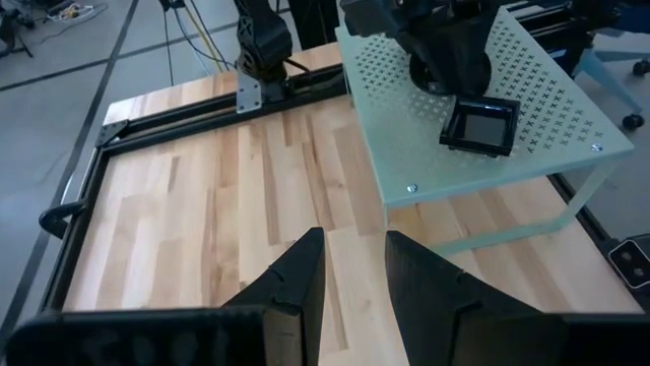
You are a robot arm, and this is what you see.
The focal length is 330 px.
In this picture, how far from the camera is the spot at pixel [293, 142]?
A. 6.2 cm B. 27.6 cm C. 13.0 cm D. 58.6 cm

D

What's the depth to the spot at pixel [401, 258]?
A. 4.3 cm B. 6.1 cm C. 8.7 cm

C

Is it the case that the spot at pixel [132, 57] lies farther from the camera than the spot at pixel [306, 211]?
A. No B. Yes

B

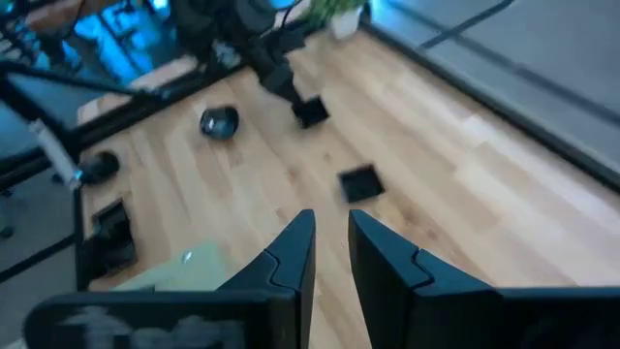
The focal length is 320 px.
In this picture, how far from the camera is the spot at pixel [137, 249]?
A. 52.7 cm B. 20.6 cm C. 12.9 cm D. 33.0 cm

A

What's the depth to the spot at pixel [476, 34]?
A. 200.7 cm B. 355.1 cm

A

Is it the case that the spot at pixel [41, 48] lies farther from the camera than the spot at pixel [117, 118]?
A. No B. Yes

B

